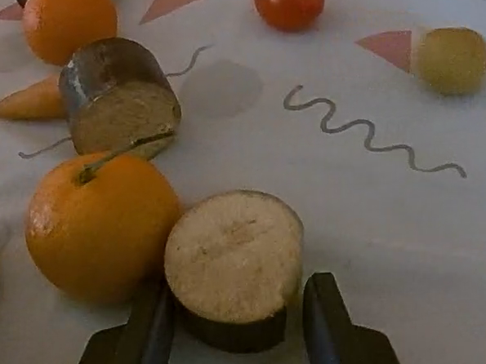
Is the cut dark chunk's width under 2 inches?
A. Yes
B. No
A.
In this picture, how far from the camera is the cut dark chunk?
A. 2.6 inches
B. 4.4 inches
B.
